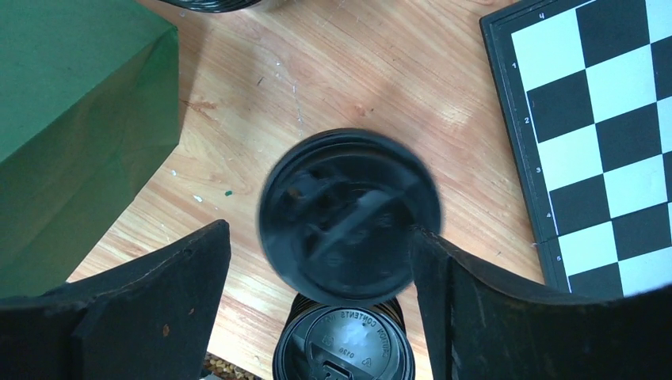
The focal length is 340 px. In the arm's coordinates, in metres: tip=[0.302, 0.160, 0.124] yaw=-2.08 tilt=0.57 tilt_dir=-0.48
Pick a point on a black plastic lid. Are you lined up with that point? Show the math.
Black plastic lid: pixel (349, 193)
Where the gripper would land: (319, 229)
Gap right in the image ≈ 0.012 m
Gap up in the image ≈ 0.021 m
Image right, in the arm's axes = (cos(yaw), sin(yaw)) = (cos(-2.08), sin(-2.08)) = (-0.487, -0.873)
Image up, in the arm's axes = (-sin(yaw), cos(yaw)) = (0.873, -0.487)
Move = gap right × image right + gap up × image up = 0.012 × (-0.487, -0.873) + 0.021 × (0.873, -0.487) = (0.012, -0.021) m
Goal = tip + move = (0.302, 0.160) + (0.012, -0.021) = (0.314, 0.139) m
Distance to move = √(0.012² + (-0.021)²) = 0.024 m
Lined up (within 0.02 m)? 0.024 ≥ 0.02, so no
